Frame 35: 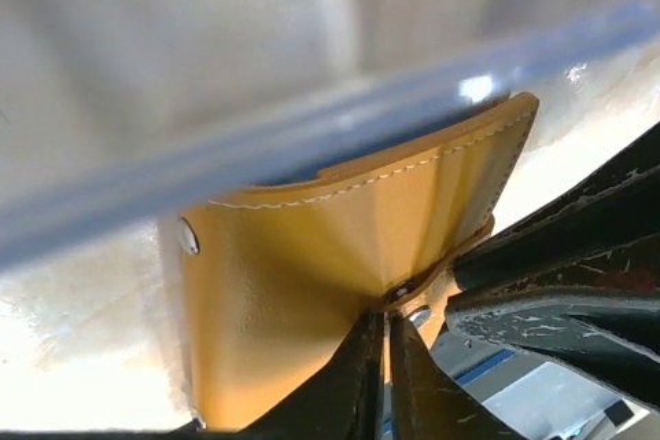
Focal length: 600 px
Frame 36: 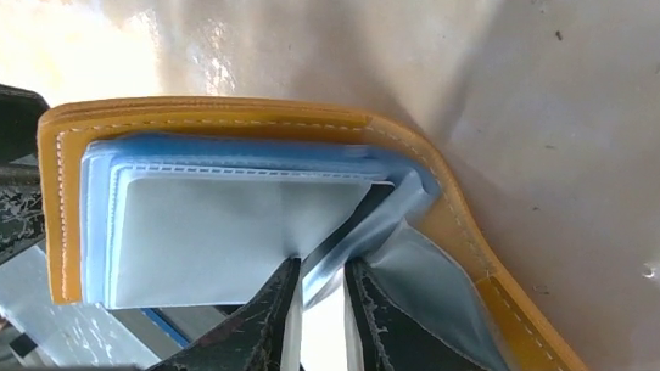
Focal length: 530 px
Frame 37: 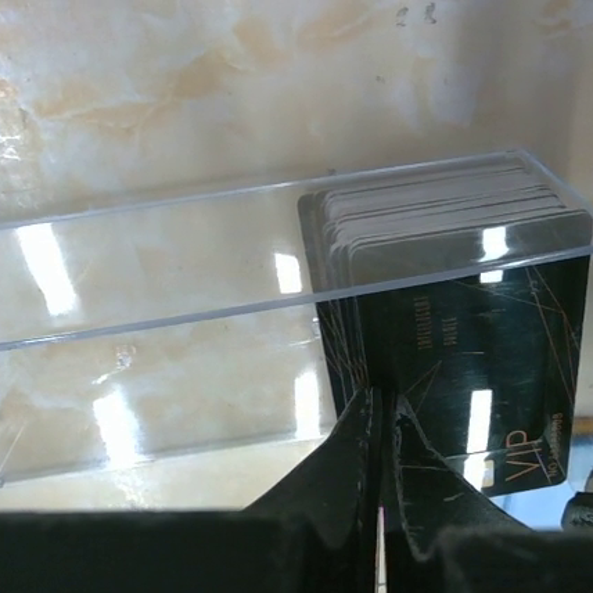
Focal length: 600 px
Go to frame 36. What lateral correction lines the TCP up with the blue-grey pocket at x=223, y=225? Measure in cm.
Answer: 2.2 cm to the left
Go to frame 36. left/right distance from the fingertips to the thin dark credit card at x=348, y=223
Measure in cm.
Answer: 0.7 cm to the right
